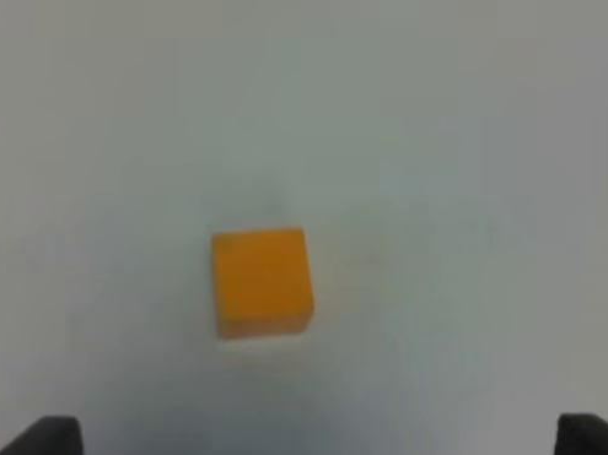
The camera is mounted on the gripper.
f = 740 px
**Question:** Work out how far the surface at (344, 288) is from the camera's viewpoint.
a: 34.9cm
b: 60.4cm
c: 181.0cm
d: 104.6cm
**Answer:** a

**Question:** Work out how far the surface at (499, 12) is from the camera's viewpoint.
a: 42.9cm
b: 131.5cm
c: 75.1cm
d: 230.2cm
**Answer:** a

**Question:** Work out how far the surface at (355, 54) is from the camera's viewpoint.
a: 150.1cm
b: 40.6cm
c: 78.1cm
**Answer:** b

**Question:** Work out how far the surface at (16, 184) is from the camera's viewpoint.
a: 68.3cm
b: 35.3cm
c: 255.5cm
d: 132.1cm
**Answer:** b

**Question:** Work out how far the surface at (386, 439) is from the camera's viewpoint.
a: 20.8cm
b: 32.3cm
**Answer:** b

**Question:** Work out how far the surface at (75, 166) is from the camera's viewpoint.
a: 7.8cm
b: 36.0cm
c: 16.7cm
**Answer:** b

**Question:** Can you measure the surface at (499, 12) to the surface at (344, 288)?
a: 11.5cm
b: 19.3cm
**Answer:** b

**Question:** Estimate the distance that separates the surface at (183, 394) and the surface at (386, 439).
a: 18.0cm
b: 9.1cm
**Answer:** b

